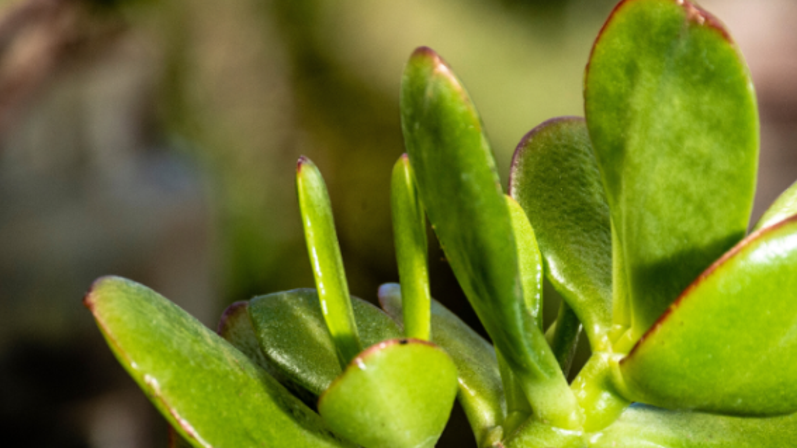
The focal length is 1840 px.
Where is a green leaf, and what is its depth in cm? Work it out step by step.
Position in the image: (475, 224)
Endpoints: (413, 54), (553, 420)
Span in pixels = sqrt((553 - 413)^2 + (420 - 54)^2) = 392 px
True span ≈ 3.8 cm
Depth = focal length * true span / span in pixels = 1840 * 3.8 / 392 = 17.8 cm
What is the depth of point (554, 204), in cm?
22.1
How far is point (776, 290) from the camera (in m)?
0.179
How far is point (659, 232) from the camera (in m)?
0.198
